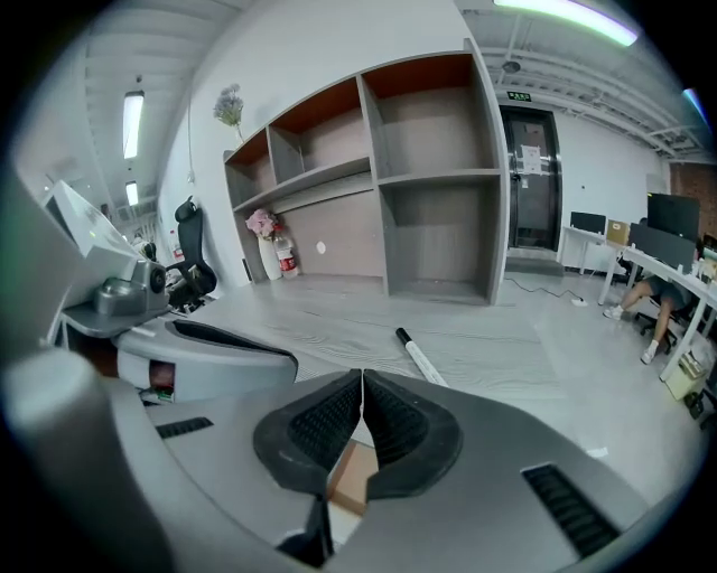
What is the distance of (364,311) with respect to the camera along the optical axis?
1.231ft

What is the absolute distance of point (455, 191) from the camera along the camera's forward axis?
36.4 centimetres

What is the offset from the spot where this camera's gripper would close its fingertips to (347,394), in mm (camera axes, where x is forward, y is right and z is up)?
(-23, -1, -6)

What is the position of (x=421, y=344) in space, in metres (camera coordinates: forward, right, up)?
(0.258, 0.098, -0.092)

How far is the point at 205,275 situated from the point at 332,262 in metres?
1.251

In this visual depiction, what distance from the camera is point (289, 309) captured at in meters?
0.431

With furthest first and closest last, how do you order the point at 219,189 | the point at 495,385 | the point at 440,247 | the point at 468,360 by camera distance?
1. the point at 219,189
2. the point at 440,247
3. the point at 468,360
4. the point at 495,385

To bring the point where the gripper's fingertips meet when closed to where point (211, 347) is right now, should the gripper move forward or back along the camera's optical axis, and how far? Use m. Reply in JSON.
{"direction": "back", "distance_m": 0.036}

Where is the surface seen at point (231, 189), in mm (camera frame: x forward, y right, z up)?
(535, -536, 405)

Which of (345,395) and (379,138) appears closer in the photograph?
(345,395)

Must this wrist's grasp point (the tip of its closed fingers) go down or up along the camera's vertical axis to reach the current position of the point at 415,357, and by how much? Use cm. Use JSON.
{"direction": "down", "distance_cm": 4.8}

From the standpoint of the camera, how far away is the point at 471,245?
397 millimetres

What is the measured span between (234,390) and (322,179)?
524 millimetres

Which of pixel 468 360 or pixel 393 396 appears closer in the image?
pixel 393 396

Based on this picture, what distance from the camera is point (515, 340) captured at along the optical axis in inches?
8.40

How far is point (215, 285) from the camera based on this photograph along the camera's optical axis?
1.217 m

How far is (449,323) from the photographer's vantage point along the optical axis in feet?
0.954

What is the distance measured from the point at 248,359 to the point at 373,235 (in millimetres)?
492

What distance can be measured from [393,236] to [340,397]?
0.420m

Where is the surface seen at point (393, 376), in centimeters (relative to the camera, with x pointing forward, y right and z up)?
(9.5, 2.0, -5.4)

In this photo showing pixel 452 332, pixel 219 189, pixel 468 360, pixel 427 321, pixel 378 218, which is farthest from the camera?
pixel 219 189

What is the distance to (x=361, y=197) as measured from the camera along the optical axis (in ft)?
1.563

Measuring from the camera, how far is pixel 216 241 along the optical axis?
1.055m

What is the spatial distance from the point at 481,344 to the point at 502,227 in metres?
0.227

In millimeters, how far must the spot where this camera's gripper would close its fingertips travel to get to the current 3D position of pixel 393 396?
41

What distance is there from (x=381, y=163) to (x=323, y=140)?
283 millimetres

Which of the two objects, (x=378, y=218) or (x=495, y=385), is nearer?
(x=495, y=385)
